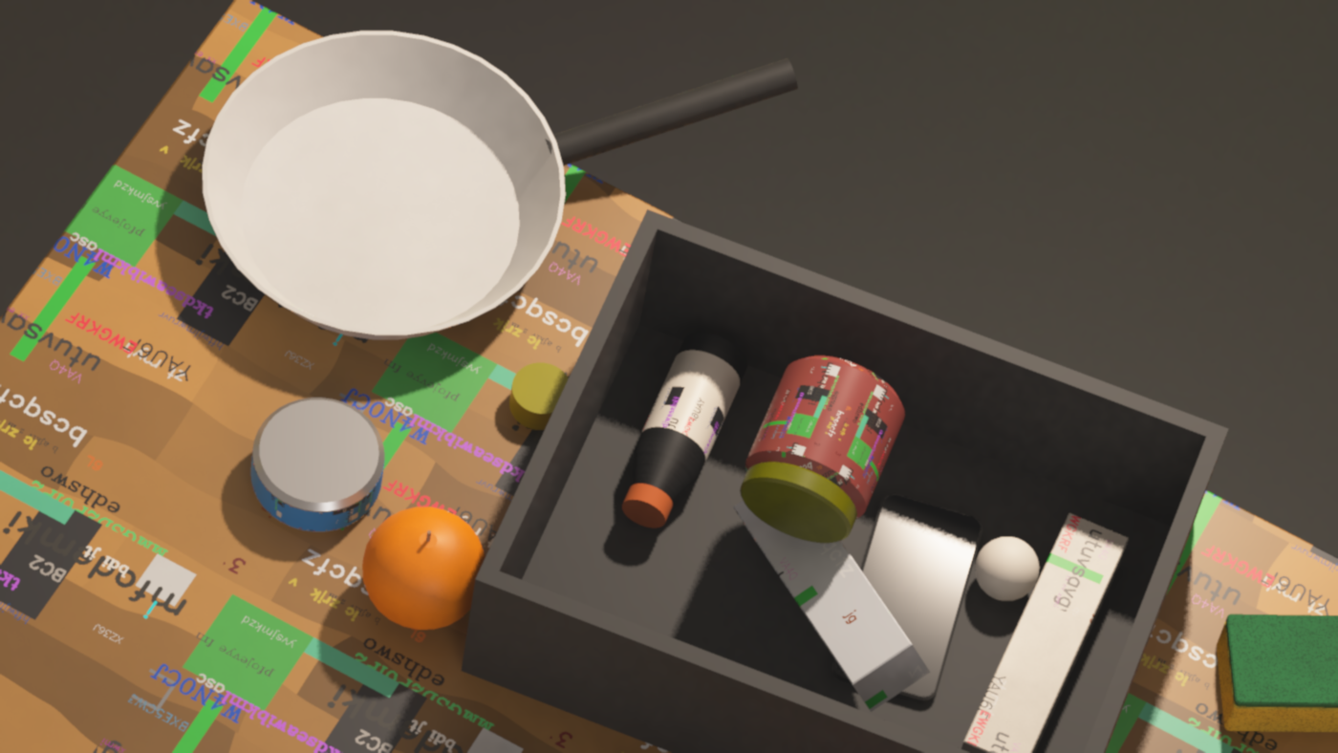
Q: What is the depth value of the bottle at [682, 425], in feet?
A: The depth is 12.2 feet.
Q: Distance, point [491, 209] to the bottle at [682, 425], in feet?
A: Close to 0.7 feet.
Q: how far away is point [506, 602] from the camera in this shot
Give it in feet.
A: 11.8 feet.
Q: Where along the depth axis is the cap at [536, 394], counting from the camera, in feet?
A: The camera is 12.4 feet from the cap at [536, 394].
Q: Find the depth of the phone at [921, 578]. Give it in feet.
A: 12.3 feet or so.
